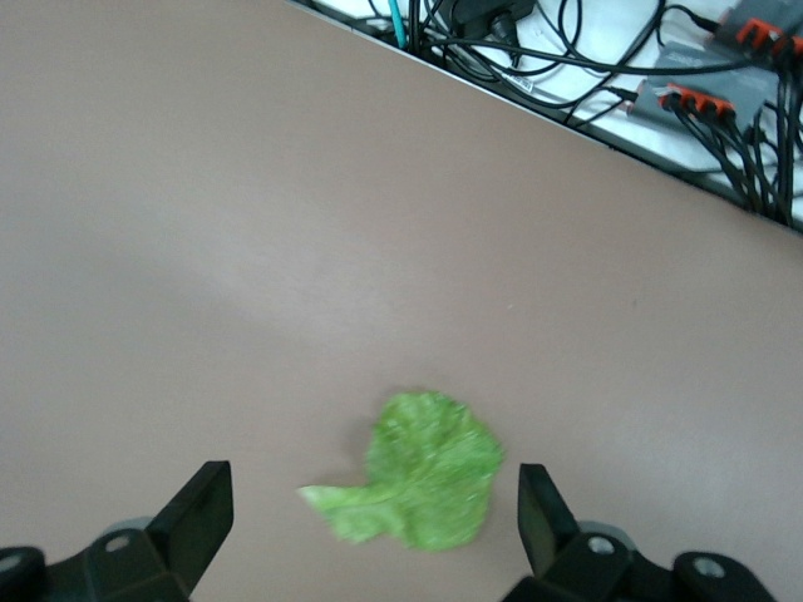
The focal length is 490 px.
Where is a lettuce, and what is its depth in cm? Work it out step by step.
Pixel: (419, 482)
Endpoints: (358, 542), (479, 421)
Size in pixels = √((479 - 358)² + (542 - 421)²) = 171 px
Actual size ≈ 14.5 cm
Depth = focal length · actual size / size in pixels = 490 · 14.5 / 171 = 41.5 cm
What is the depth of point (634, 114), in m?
0.43
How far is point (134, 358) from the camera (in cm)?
44.1
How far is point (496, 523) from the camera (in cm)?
40.6
